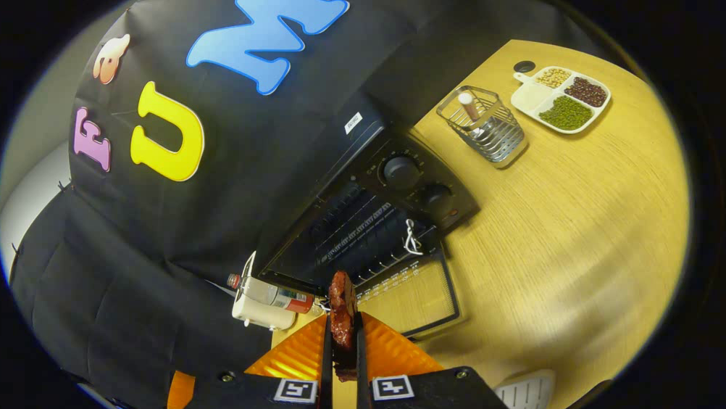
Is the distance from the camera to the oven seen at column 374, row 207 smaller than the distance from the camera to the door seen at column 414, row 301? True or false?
False.
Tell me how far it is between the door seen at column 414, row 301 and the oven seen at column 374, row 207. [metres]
0.20m.
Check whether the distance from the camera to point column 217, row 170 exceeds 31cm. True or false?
True.
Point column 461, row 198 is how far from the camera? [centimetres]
27cm.
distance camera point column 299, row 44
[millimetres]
385mm.
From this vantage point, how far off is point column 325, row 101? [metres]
0.48m.
